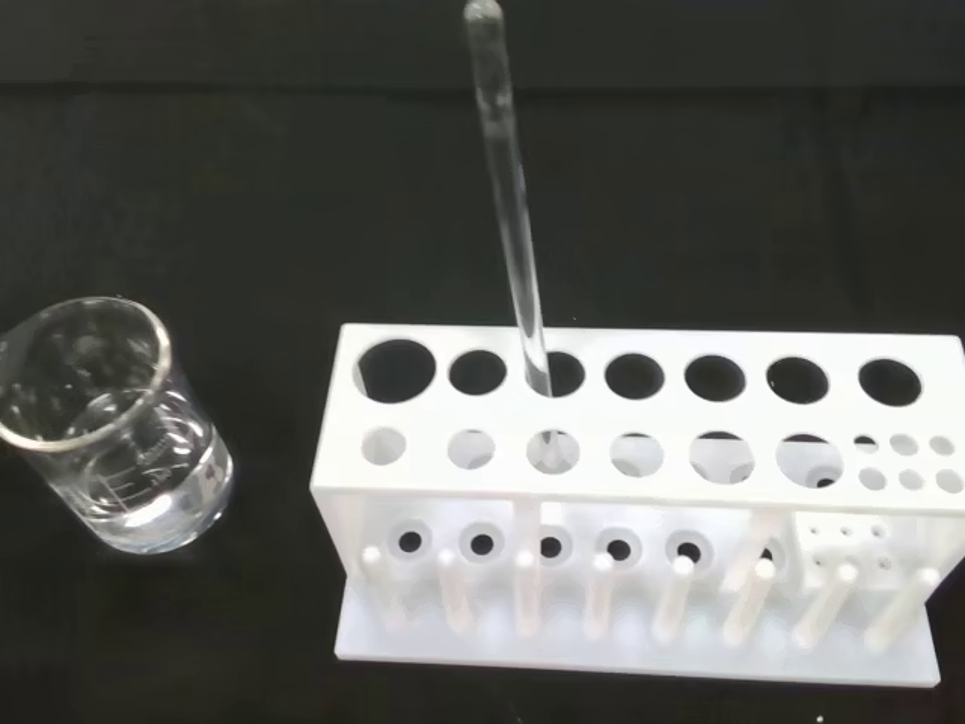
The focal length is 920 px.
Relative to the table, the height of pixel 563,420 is 8.9 centimeters.
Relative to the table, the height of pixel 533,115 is 0.0 centimeters.
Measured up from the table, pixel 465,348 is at 8.8 centimeters.
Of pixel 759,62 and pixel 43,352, pixel 759,62 is lower.
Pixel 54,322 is 9.1 centimeters above the table.
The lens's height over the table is 36.4 centimeters.
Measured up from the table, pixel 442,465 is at 9.0 centimeters.
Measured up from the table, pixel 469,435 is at 8.2 centimeters.
